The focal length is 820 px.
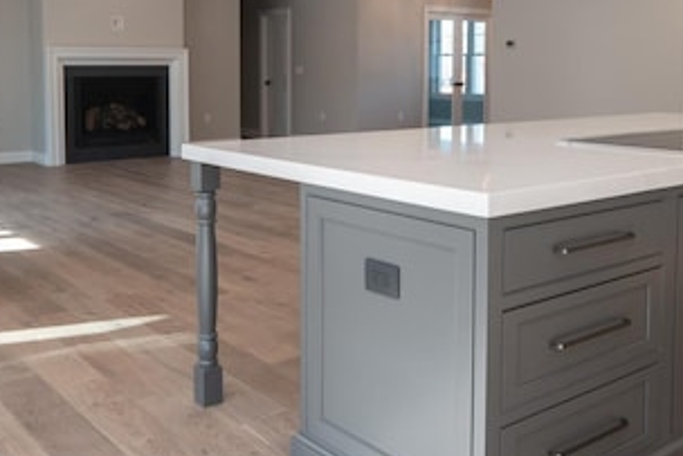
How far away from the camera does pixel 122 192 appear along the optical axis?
722cm

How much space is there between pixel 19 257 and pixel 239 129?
6884mm

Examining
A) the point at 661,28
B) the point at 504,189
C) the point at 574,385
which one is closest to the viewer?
the point at 504,189

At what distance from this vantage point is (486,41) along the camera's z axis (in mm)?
11833

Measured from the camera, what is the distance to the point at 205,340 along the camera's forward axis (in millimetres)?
2718

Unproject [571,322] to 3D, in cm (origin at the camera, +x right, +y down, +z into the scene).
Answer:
(52, 21, 186)

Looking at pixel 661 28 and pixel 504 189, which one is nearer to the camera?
pixel 504 189

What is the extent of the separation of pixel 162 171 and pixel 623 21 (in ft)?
15.6

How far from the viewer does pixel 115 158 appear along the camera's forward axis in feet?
30.9

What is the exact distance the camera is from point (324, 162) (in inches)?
78.3

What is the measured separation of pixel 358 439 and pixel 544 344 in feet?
1.80

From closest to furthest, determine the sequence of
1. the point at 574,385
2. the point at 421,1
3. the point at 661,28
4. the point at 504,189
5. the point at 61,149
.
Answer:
the point at 504,189
the point at 574,385
the point at 661,28
the point at 61,149
the point at 421,1

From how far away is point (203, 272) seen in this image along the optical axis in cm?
259

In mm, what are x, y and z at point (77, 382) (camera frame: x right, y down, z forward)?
(-924, 535, 2986)

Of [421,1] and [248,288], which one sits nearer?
[248,288]

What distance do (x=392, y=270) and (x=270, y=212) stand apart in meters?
4.30

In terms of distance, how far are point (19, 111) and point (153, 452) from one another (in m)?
7.73

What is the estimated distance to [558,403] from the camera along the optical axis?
6.15 feet

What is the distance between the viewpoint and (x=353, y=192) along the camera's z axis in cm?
190

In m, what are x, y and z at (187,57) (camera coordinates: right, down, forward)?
(-1.84, -2.05, 9.74)

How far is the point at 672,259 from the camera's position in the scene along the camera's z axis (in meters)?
2.07

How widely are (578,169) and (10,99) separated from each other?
851cm

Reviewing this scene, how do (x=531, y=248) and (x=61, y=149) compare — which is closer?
(x=531, y=248)
